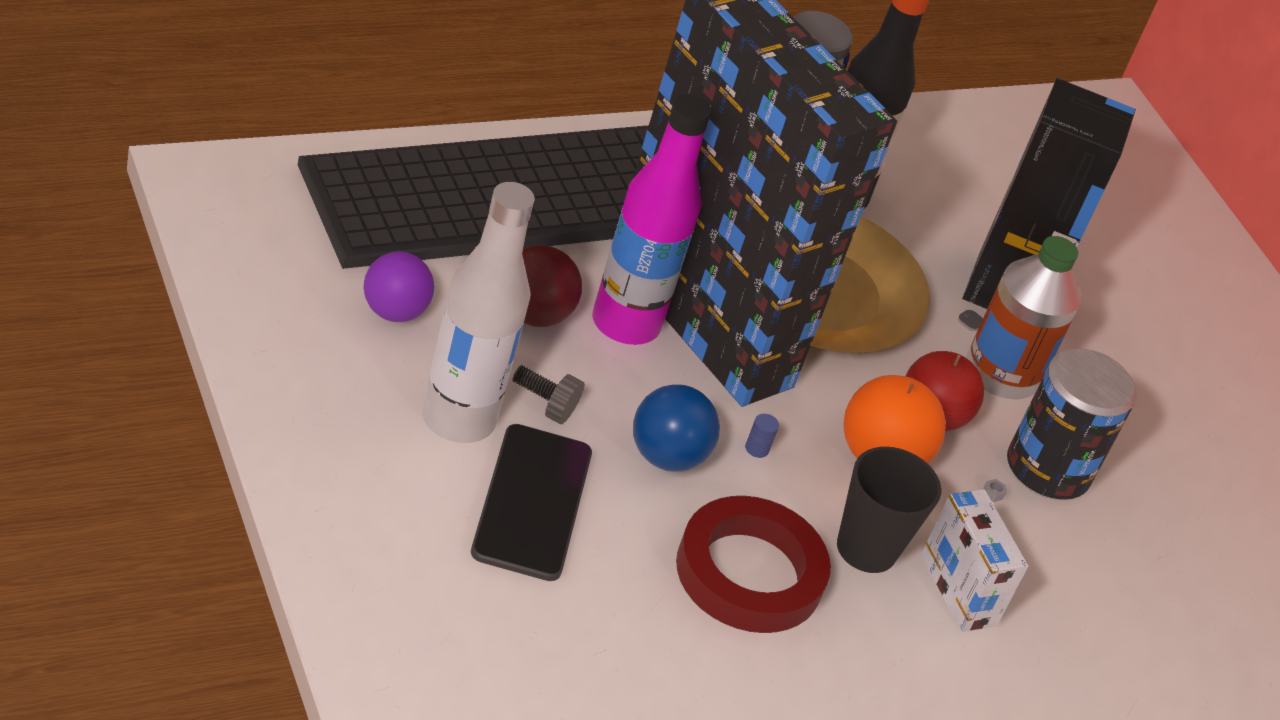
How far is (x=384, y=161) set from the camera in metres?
2.00

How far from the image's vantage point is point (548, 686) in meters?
1.66

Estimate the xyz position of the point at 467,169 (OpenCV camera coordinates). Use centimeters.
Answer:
(-14.9, -16.5, 201.4)

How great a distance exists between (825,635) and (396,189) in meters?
0.54

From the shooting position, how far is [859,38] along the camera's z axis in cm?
380.6

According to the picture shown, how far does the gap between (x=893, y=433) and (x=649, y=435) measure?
0.20m

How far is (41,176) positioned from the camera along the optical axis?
10.312ft

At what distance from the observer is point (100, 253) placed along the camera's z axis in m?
3.06

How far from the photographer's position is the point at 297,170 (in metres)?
1.99

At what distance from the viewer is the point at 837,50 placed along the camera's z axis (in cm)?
203.4

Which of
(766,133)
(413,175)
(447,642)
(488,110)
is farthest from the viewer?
(488,110)

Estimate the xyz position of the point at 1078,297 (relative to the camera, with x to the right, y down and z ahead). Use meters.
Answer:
(0.364, -0.052, 1.936)

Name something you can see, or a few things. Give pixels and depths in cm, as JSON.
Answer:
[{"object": "ball", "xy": [676, 428], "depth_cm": 179.0}, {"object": "cup", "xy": [885, 507], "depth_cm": 174.8}]

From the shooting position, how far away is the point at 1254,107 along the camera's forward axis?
86.85 inches

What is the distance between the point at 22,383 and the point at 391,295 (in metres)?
1.18

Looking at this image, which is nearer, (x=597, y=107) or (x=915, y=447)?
(x=915, y=447)

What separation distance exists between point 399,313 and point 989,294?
0.54 m

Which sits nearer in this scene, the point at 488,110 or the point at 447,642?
the point at 447,642
